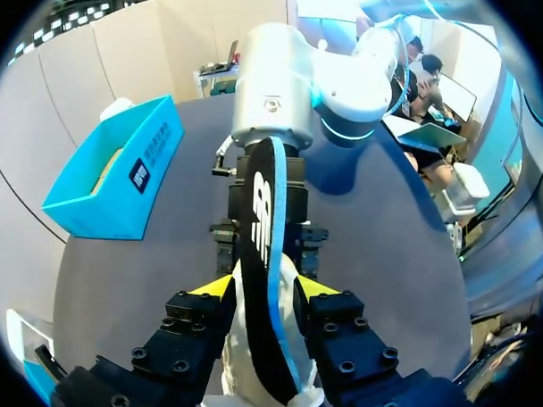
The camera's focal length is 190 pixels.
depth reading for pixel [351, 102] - 7.2 inches
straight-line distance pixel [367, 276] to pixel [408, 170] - 12.6 inches
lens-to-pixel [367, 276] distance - 10.0 inches
